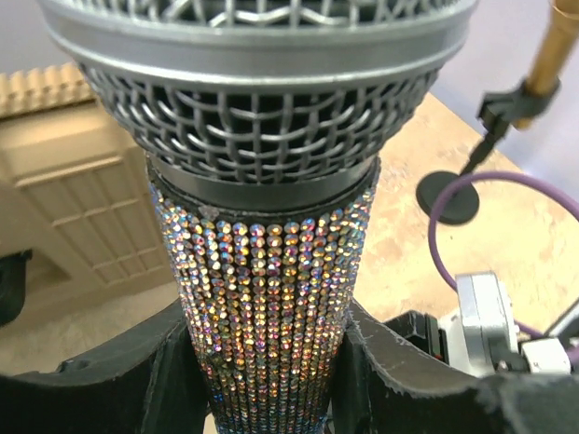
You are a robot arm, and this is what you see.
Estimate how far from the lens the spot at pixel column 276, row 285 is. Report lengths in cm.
Somewhere near 6.7 cm.
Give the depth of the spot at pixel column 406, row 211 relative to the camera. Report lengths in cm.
Approximately 68.0 cm.
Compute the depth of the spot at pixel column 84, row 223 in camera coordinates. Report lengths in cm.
Looks like 25.8 cm.
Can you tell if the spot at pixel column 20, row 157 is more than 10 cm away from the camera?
yes
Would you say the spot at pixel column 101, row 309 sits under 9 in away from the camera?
no
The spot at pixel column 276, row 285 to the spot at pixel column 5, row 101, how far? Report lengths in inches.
Close to 7.6 in.
